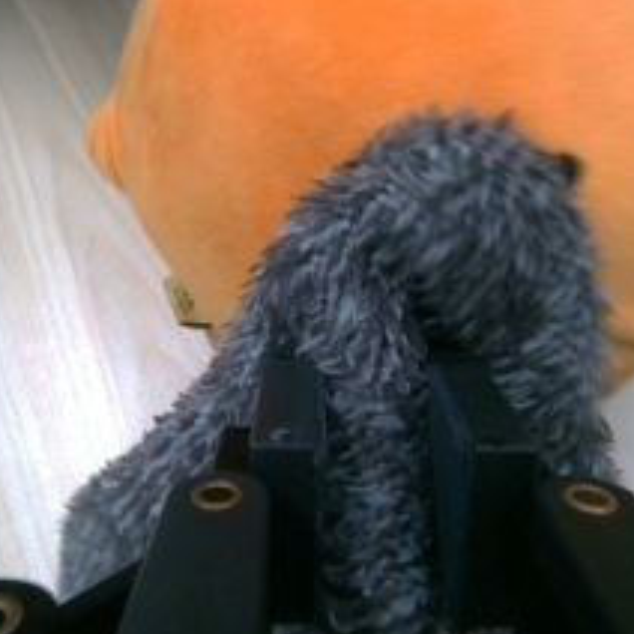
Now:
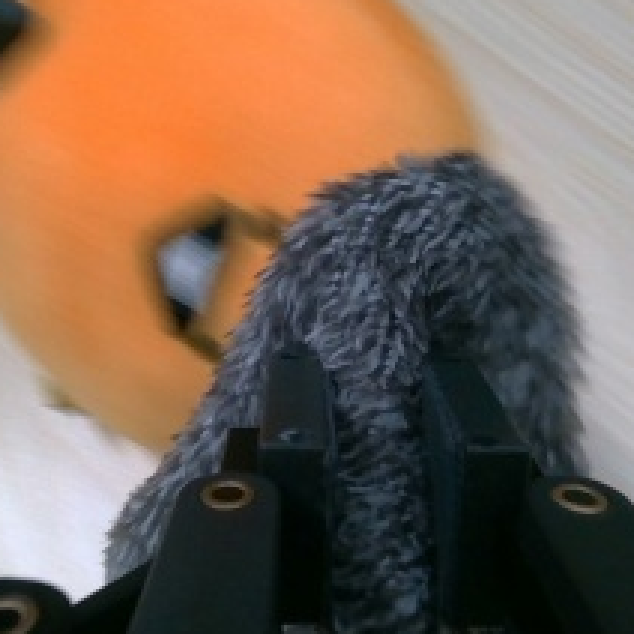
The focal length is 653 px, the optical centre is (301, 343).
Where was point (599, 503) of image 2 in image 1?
on the gripper
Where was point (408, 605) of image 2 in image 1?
moved
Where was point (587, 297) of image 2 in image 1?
out of view
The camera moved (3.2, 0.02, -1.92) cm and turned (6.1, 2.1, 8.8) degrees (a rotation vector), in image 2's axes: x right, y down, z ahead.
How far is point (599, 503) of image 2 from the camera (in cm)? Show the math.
In image 1: it moves with the camera, so can't triangulate
Depth by eye ≈ 6.7 cm
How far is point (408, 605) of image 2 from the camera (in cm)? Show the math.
In image 1: it moved, so can't triangulate
Depth by eye ≈ 7.8 cm
